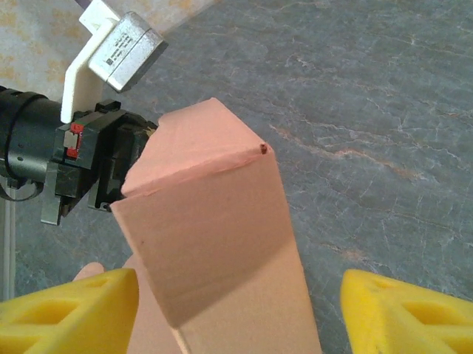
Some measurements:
**the move, not forward, that aims the claw at the paper box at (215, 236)?
(A) left by 0.6 centimetres; down by 2.6 centimetres
(B) left by 0.6 centimetres; up by 2.6 centimetres**
B

